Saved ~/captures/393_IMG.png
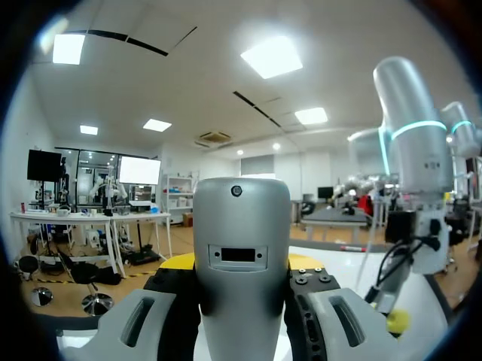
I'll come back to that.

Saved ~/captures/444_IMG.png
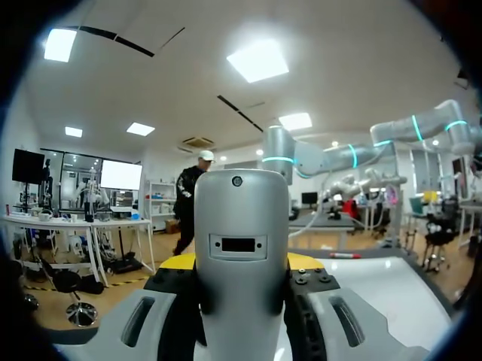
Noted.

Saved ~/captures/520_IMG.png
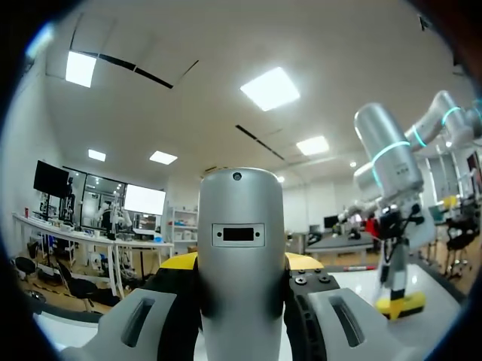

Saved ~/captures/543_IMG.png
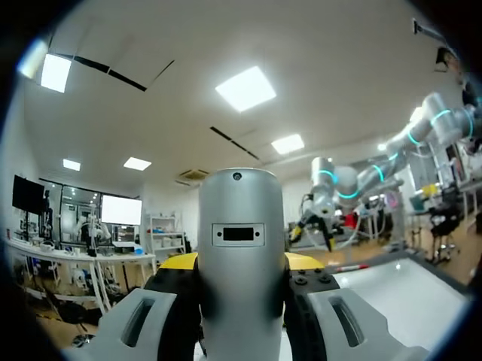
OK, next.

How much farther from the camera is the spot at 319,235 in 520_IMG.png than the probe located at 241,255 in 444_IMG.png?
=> 4.13 meters.
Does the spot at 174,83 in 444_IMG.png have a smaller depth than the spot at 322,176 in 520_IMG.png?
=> Yes.
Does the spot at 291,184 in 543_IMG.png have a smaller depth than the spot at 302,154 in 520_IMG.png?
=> No.
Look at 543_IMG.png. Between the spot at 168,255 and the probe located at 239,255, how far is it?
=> Approx. 5.06 meters.
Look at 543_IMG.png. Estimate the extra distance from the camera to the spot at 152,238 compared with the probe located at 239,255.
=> Approx. 3.80 meters.
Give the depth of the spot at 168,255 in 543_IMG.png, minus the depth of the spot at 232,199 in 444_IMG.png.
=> 4.02 meters.
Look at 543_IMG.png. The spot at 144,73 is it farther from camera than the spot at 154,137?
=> No.
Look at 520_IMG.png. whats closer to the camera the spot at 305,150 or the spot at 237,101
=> The spot at 237,101.
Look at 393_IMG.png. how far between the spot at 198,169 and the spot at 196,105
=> Approx. 2.94 meters.
